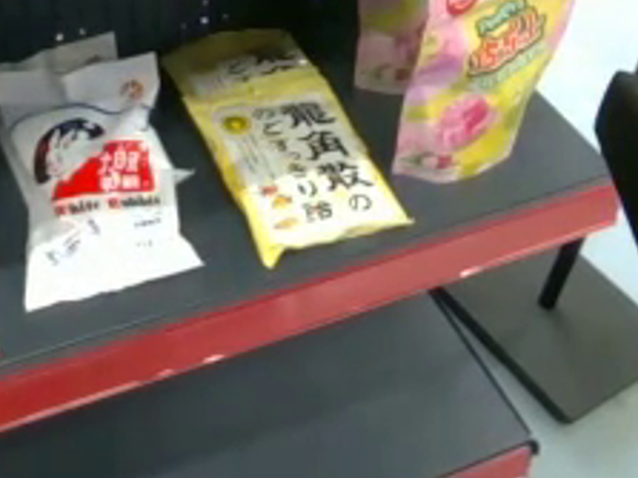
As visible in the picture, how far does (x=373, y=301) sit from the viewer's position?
2.721 ft

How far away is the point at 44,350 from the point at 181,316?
109 mm

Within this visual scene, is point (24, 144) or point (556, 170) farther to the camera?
point (556, 170)

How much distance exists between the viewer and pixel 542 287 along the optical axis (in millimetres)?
1555

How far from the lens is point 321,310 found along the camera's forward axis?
800mm

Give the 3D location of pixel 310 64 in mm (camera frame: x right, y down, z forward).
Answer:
(-10, -171, 917)

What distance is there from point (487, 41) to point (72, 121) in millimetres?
346

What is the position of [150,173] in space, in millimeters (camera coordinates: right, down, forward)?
(-143, -55, 782)

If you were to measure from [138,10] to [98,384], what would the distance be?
14.50 inches

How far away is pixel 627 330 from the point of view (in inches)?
60.83

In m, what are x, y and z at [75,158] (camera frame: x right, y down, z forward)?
(-0.200, -0.065, 0.750)

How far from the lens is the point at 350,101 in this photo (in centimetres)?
92.4

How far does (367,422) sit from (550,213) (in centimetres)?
43.2

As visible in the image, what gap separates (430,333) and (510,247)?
1.426 ft

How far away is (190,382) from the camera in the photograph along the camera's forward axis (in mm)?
1200

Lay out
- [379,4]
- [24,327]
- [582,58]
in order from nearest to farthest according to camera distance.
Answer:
1. [24,327]
2. [379,4]
3. [582,58]

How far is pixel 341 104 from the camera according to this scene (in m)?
0.916

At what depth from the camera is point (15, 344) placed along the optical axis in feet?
2.275

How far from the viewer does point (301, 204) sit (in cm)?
81.0

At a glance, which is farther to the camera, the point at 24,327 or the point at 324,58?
the point at 324,58

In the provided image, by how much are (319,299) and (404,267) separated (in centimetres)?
8.5

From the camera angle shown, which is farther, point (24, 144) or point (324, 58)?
point (324, 58)

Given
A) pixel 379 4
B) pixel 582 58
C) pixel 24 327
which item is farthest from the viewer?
pixel 582 58
